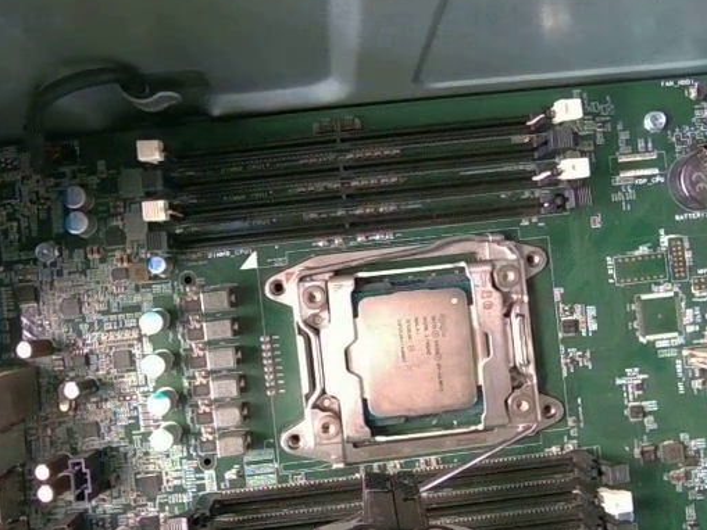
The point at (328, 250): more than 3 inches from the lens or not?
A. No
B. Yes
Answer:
B
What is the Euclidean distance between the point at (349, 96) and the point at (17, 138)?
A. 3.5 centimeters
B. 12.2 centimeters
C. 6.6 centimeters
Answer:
B
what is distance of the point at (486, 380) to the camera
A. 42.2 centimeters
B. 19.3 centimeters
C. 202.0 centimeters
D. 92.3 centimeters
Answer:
B
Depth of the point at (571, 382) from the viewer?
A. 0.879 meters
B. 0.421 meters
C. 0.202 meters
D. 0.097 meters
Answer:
C
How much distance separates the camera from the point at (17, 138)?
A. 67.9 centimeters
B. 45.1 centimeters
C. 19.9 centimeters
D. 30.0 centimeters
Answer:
C
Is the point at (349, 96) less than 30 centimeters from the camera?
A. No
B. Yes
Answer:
B
